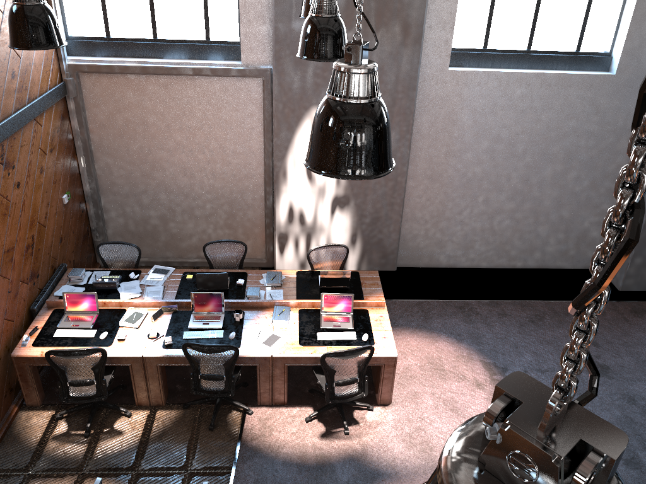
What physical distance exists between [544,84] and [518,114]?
0.50m

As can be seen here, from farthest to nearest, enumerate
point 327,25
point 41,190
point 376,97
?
point 41,190
point 327,25
point 376,97

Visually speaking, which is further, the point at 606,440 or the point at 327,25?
the point at 327,25

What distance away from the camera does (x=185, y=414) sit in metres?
6.22

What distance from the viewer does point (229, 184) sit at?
27.2ft

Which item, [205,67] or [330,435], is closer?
[330,435]

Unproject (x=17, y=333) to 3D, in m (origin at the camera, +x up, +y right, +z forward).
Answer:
(-1.02, -3.42, 6.26)

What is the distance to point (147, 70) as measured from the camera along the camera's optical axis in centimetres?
739

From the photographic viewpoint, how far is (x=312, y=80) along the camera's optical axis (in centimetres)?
728

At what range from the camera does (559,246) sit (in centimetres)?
907

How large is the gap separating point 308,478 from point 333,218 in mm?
3846

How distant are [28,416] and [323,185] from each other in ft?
15.2

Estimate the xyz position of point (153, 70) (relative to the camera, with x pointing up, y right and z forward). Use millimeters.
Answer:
(2270, -2237, 7389)

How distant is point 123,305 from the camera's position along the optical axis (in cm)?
666

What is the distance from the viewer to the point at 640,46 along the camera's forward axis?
756cm

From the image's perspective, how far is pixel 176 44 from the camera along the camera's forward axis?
7.47m

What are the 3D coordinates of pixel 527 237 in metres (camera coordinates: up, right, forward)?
(0.08, 3.27, 8.96)

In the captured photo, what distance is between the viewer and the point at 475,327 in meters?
7.78

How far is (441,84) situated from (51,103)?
5.08 m

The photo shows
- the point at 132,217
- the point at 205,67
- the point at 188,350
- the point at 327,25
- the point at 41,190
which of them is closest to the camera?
the point at 327,25

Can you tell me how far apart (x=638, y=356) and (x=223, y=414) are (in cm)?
540

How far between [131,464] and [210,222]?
12.8 ft
